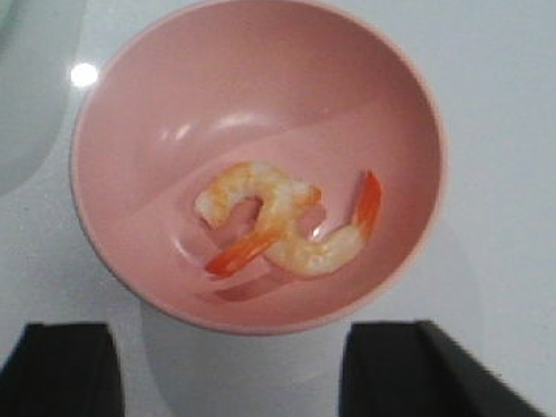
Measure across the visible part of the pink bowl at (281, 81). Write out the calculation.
Real size ≈ 13.2 cm
Edge pixels: (71, 164), (444, 164)
Size in the image = 444 - 71 = 373 px
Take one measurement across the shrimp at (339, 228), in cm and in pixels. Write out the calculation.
Real size ≈ 4.6 cm
Edge pixels: (281, 266), (380, 203)
Size in the image = √((380 - 281)² + (266 - 203)²) = 117 px
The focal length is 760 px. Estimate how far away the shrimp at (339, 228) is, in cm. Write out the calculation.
Depth = focal length · real size / size in the image = 760 · 4.6 / 117 = 29.9 cm
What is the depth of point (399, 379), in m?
0.098
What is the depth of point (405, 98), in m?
0.287
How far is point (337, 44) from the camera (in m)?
0.299
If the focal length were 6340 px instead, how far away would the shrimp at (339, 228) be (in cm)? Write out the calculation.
Depth = focal length · real size / size in the image = 6340 · 4.6 / 117 = 249.3 cm
